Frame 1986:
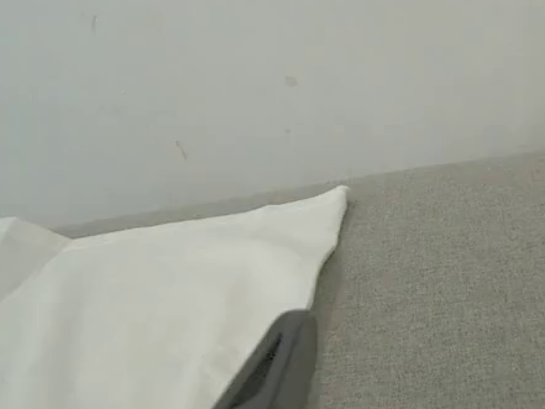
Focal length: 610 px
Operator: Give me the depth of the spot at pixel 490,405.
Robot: 0.22 m from the camera.
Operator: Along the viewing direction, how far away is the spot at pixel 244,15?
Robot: 0.58 m or so.
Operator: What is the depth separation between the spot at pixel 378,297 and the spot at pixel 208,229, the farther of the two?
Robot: It's 0.13 m farther away.
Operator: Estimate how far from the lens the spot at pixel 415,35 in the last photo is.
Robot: That's 0.55 m.
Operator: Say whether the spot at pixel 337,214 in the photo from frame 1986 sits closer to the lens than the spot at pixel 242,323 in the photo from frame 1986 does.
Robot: No
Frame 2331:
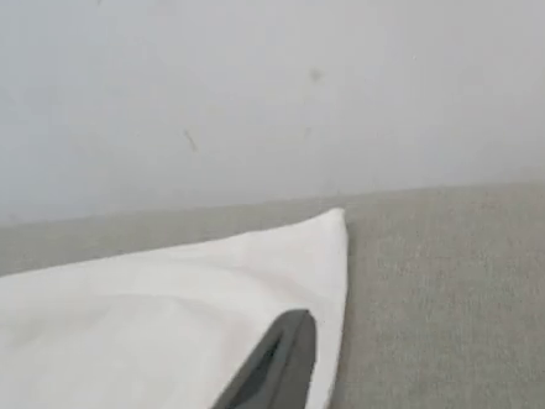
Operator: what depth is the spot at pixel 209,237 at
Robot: Around 0.40 m.
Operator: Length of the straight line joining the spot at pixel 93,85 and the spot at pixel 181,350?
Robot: ~0.36 m
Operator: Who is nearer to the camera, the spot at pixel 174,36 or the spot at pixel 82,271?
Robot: I'd say the spot at pixel 82,271.
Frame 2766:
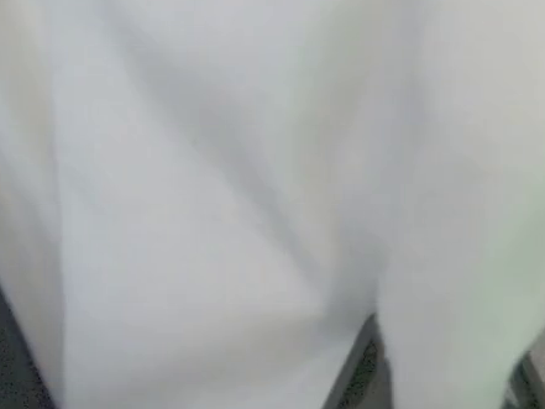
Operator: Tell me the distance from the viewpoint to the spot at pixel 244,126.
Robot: I'd say 0.10 m.
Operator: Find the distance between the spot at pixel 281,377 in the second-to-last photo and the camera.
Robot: Approximately 0.09 m.
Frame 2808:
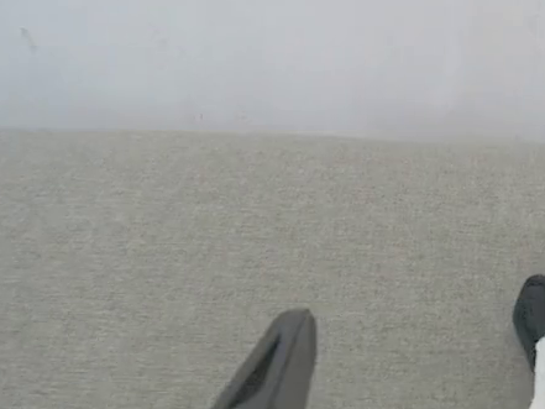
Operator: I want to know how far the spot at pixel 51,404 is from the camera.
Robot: The spot at pixel 51,404 sits about 0.26 m away.
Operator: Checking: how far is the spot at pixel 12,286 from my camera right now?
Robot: The camera is 0.31 m from the spot at pixel 12,286.
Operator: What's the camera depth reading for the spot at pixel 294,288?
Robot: Maybe 0.29 m.
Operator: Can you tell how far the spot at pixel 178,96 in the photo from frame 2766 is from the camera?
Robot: 0.12 m, roughly.
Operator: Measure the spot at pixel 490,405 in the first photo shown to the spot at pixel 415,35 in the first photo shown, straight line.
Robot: Approximately 0.41 m.
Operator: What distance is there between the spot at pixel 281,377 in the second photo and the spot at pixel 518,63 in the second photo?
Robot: I'd say 0.46 m.
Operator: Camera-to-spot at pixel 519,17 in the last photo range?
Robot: Estimated at 0.45 m.
